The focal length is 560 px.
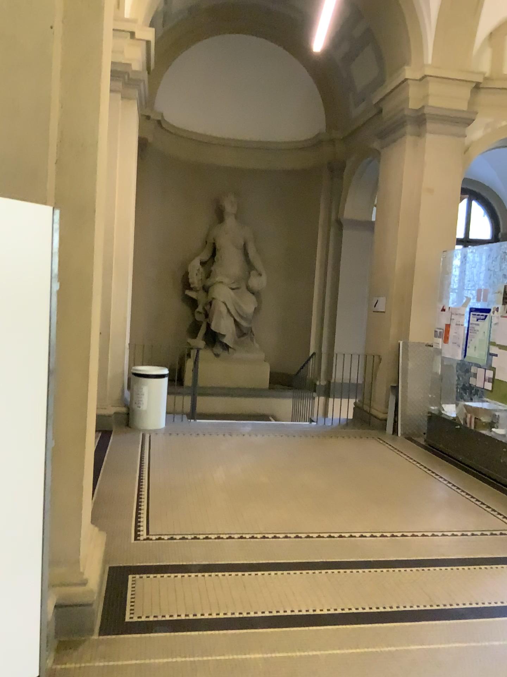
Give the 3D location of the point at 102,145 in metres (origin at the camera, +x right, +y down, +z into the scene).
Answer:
(-0.74, -0.91, 2.78)

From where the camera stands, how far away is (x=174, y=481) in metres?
4.95

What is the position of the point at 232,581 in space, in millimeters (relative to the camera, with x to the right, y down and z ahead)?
(-117, 1457, 3281)

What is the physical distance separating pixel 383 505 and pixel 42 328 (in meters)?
3.47

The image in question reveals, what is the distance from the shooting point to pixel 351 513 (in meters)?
4.42

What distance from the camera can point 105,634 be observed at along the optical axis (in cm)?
270

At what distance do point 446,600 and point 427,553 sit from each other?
594mm

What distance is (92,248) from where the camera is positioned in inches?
106

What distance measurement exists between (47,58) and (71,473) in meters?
1.90

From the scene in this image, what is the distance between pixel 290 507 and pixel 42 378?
2.92m

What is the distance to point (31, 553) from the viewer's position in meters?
2.11

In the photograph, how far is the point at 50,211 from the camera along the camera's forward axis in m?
2.06

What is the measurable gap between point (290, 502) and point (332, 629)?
1.73m

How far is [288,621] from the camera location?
2.91m

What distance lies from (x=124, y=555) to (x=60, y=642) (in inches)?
37.4

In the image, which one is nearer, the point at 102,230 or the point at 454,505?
the point at 102,230

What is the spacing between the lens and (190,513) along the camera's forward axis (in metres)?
4.25

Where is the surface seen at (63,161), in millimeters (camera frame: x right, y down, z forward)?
(-859, -769, 2559)

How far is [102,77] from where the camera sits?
2674mm
